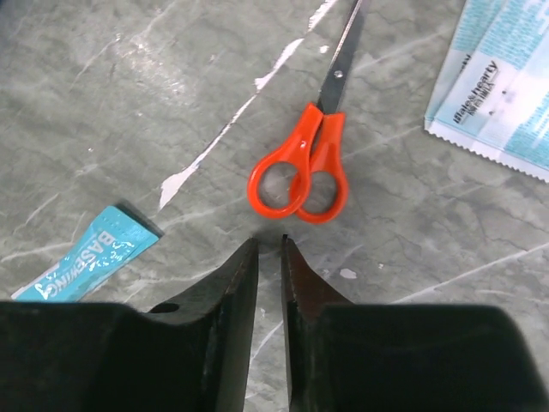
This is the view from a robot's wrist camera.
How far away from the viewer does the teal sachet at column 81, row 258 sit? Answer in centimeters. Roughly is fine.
around 15 centimeters

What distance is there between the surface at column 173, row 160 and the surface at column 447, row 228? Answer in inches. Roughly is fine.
around 5 inches

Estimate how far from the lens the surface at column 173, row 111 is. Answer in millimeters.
around 126 millimeters

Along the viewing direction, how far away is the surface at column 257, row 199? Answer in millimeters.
around 138 millimeters

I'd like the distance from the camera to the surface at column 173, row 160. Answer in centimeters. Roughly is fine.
around 13 centimeters

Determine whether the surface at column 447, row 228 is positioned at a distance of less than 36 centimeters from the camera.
yes

